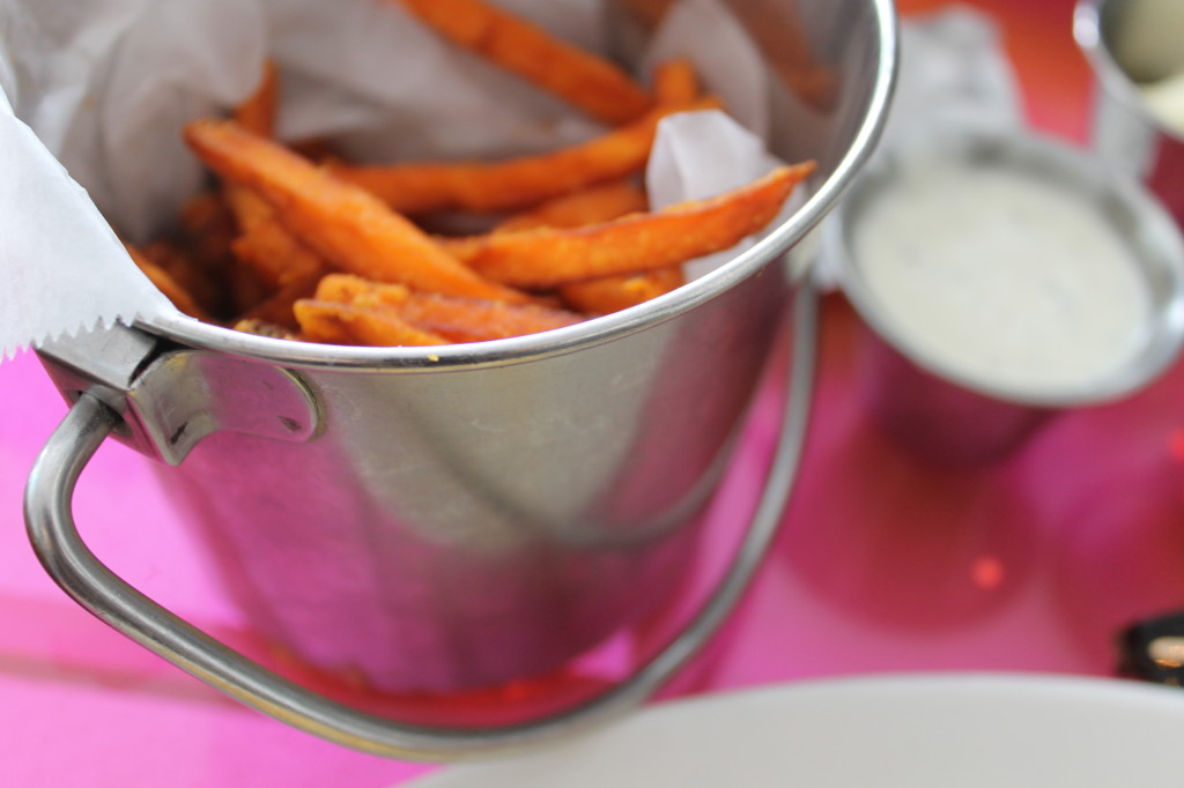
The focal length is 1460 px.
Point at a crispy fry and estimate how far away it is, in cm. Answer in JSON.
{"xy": [516, 171], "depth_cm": 22.2}
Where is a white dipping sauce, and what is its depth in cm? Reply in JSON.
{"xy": [1001, 277], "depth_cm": 25.4}
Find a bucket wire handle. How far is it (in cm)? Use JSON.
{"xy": [322, 707], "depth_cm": 17.6}
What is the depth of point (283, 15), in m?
0.232
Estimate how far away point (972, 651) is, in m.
0.233
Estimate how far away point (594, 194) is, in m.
0.219
